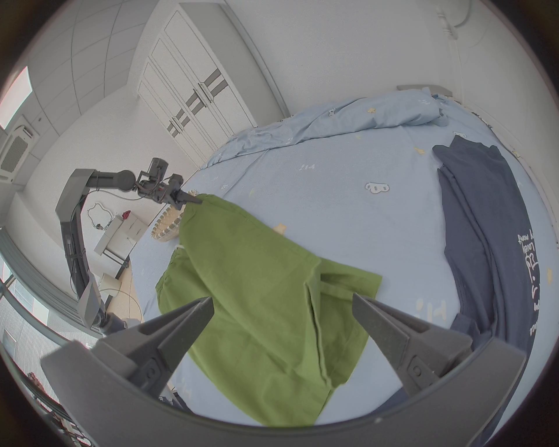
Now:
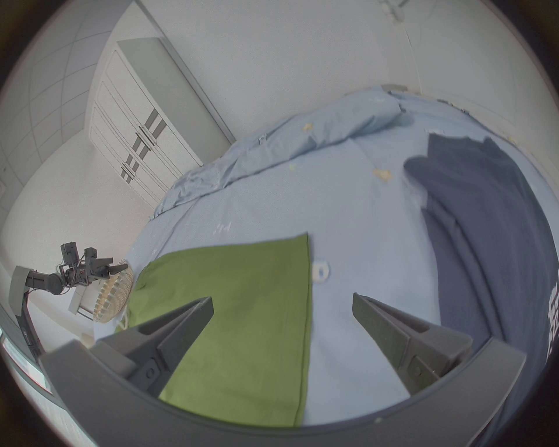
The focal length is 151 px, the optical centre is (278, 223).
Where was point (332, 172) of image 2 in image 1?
[388, 144]
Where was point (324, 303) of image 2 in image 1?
[388, 198]
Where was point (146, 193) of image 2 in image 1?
[190, 148]
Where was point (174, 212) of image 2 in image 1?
[237, 160]
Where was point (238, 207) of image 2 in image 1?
[317, 156]
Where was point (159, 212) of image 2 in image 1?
[215, 161]
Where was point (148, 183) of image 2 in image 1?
[196, 138]
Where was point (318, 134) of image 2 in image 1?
[379, 117]
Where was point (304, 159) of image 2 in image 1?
[367, 133]
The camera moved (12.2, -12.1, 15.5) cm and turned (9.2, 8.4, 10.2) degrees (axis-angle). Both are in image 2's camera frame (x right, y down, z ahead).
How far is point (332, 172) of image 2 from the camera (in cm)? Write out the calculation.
Same point in image 1: (388, 144)
Lens distortion: too large to triangulate
Depth by eye ~ 27.8 cm
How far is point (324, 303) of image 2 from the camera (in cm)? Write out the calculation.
Same point in image 1: (388, 198)
Lens distortion: too large to triangulate
Depth by eye ~ 13.8 cm
